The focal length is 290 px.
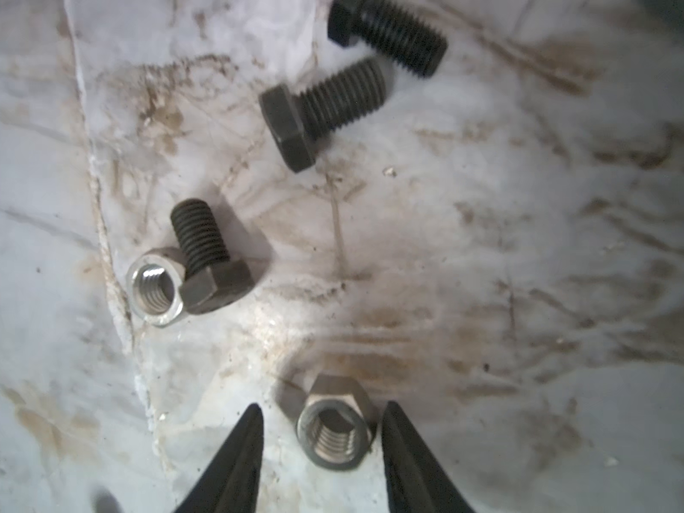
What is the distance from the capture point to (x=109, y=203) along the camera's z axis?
0.108 metres

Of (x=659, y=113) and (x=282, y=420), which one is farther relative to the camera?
(x=282, y=420)

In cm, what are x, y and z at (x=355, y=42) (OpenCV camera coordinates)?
(0.4, -5.9, 8.6)

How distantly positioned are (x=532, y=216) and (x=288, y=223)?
74mm

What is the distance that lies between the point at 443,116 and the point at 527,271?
4.9cm

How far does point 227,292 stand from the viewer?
8.4cm

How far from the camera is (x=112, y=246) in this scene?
0.362 ft

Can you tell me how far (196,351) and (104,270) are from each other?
0.051 meters

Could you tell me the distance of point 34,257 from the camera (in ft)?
0.385

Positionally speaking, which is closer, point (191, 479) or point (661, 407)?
point (661, 407)

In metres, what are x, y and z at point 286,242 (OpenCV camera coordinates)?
(-0.019, -0.005, 0.099)

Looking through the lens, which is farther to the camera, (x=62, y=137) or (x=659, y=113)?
(x=62, y=137)

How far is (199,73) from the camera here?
9.8cm

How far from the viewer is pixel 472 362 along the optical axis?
3.66 inches

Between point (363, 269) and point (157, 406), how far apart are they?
10.0 cm

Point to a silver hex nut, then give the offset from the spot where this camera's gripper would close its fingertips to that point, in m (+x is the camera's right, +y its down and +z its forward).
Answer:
[156, 287], offset (-0.065, -0.039, 0.009)

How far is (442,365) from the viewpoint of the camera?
0.094 meters

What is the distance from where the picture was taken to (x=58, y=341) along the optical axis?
119 mm
